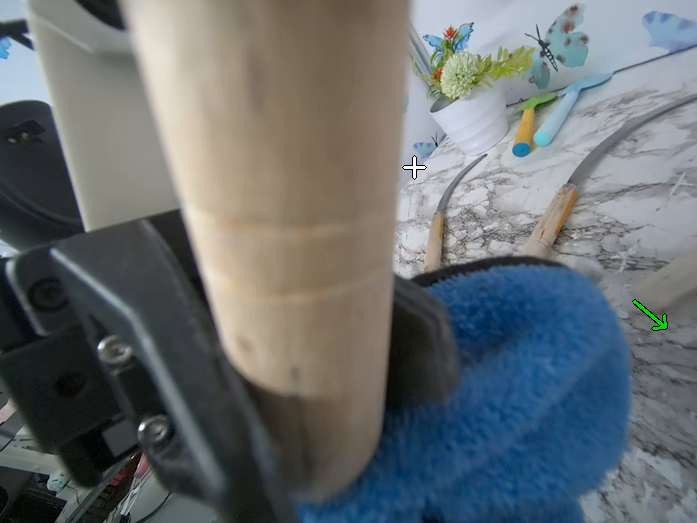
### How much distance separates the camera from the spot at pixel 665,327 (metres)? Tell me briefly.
0.215 metres.

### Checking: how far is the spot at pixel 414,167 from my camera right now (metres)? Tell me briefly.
Somewhere near 0.807 metres.

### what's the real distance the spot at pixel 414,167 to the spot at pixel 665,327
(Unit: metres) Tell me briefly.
The distance is about 0.661 metres.

